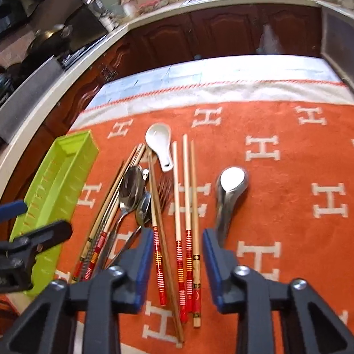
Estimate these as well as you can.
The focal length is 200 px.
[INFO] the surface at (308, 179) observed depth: 19.8 centimetres.
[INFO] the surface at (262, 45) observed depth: 81.9 centimetres.
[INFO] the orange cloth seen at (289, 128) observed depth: 24.7 centimetres.
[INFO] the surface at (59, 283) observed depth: 6.4 centimetres.
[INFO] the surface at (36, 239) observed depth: 10.7 centimetres.
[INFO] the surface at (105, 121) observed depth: 41.0 centimetres.
